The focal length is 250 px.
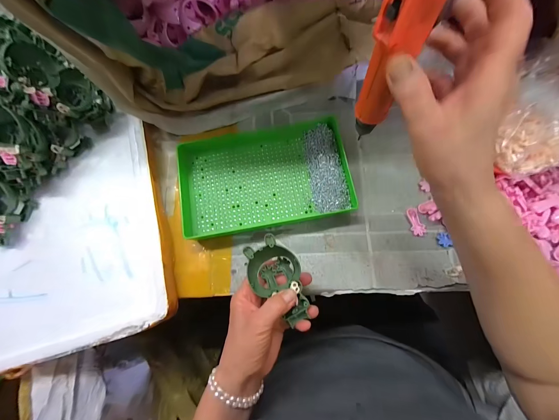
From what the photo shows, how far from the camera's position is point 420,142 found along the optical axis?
0.591ft

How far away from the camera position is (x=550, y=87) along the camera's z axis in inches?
10.64

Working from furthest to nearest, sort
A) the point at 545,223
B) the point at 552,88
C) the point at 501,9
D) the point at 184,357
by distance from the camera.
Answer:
the point at 184,357
the point at 545,223
the point at 552,88
the point at 501,9

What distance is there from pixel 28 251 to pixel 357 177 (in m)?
0.503

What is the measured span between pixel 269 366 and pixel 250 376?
0.026 meters

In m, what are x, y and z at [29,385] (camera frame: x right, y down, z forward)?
(-0.336, 0.236, 0.333)

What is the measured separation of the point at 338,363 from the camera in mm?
328

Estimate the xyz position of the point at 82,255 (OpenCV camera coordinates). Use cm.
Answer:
(-28.6, 6.6, 35.9)

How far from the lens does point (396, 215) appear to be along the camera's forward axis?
14.20 inches

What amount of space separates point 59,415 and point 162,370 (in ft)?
0.506

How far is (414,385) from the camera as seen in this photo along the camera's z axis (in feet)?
0.880

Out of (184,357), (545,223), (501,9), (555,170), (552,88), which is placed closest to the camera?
(501,9)

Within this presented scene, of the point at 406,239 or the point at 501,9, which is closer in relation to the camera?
the point at 501,9

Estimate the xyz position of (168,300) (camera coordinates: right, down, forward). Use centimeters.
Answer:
(-14.3, 11.6, 31.6)

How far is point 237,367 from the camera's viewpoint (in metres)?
0.254

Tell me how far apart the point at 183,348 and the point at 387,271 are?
1.380 ft

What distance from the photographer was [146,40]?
1.269 feet

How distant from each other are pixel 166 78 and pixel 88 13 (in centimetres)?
14.3

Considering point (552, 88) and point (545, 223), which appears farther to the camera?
point (545, 223)

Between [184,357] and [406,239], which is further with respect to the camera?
[184,357]

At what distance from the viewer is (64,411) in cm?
34.1

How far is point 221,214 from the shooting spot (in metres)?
0.371

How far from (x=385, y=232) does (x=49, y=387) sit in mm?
517
